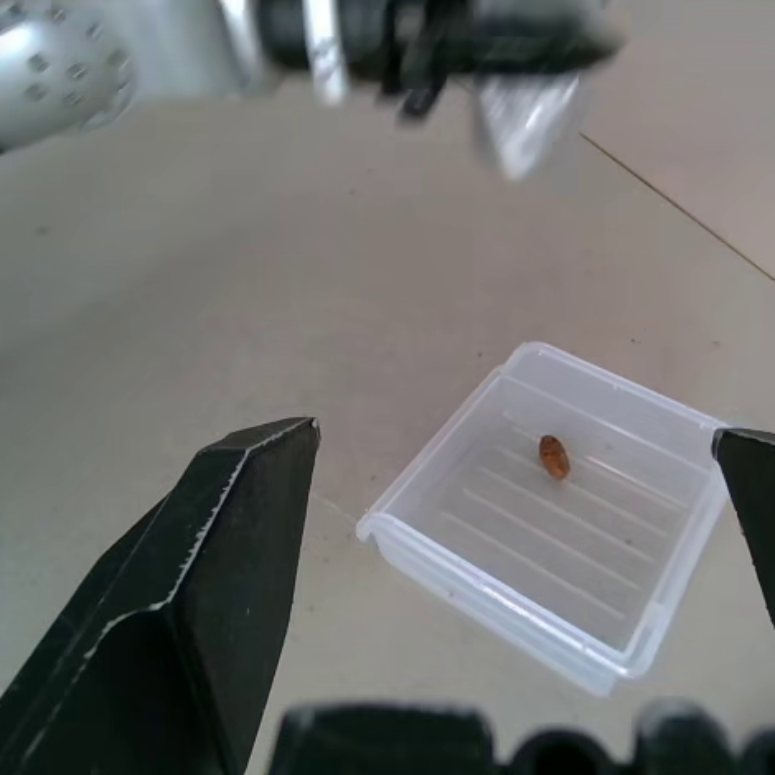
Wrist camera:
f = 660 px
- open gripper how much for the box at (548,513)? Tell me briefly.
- The breadth of the box at (548,513) is about 108 millimeters.
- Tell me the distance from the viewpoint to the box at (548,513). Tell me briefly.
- The depth of the box at (548,513) is 266 millimeters.
